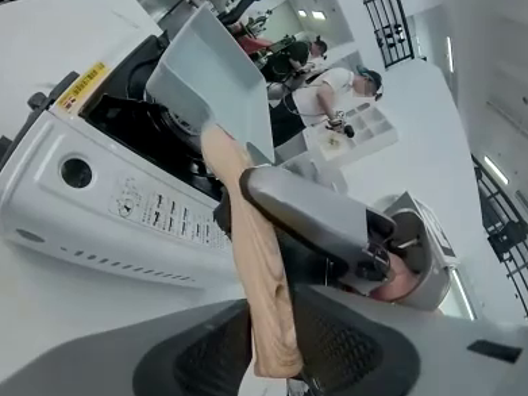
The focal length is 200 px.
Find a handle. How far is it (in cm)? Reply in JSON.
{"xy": [257, 257], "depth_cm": 10.4}
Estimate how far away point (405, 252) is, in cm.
13.9
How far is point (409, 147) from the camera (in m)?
2.51
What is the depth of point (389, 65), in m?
3.82
